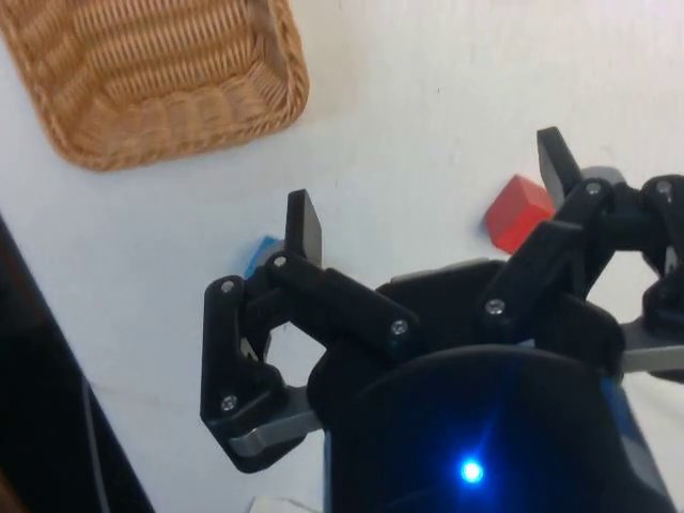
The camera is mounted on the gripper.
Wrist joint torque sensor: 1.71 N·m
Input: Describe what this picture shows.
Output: A black robotic gripper with open fingers hovers over a white surface with a wicker basket, a red block and a partly hidden blue object.
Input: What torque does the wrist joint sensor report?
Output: 1.71 N·m
Input: Find the distance between point <125, 185> and the camera. (Unit: mm) Return JSON.
Output: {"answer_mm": 571}
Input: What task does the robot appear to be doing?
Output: Probably picking up blocks
Input: How long would a straight line from the wicker basket located at <282, 103> to the red cube located at <519, 211> be? (Unit: mm) Return JSON.
Output: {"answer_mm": 211}
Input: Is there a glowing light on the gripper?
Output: Yes, a blue light is glowing on it.
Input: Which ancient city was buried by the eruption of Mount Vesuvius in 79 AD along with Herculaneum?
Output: Pompeii
